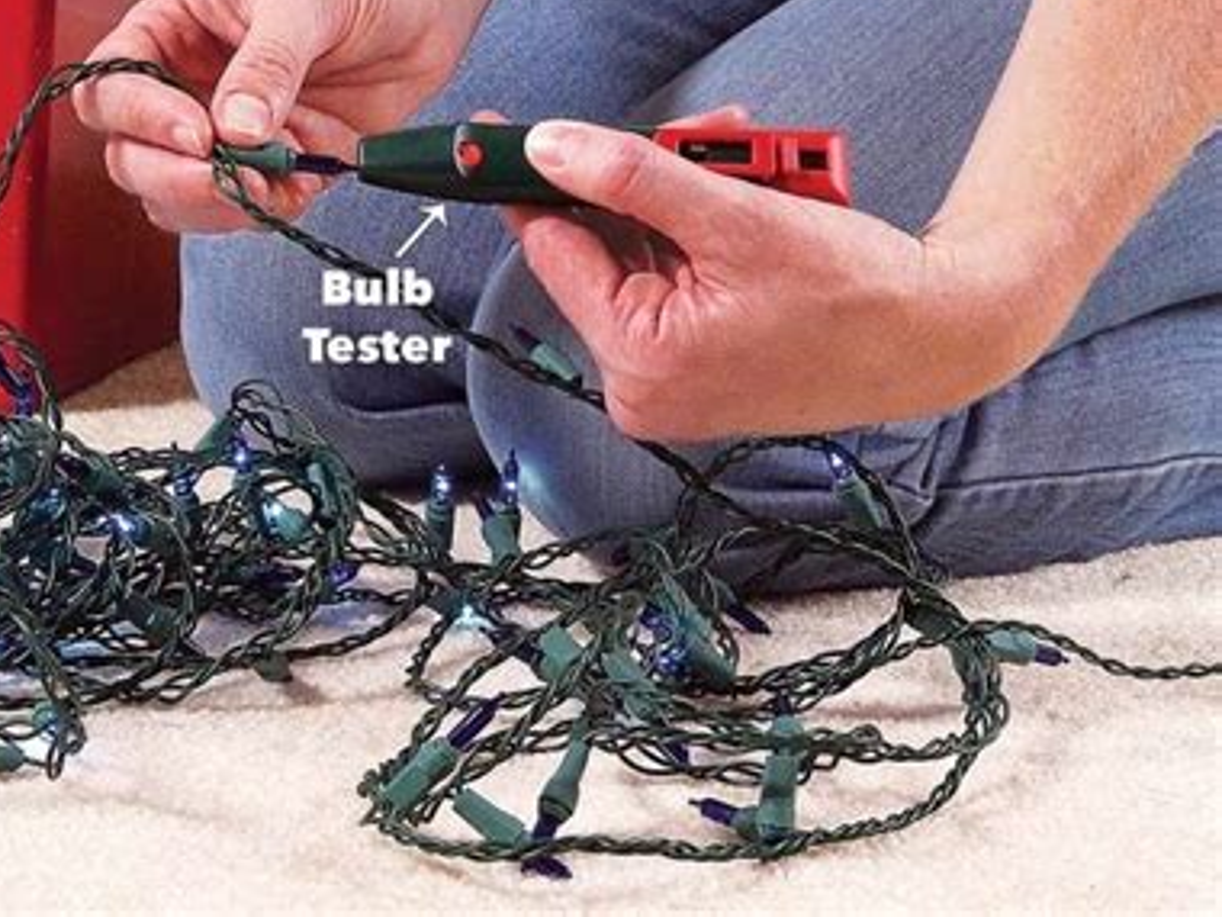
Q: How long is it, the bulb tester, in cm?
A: 19.0
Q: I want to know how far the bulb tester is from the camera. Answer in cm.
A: 118.1
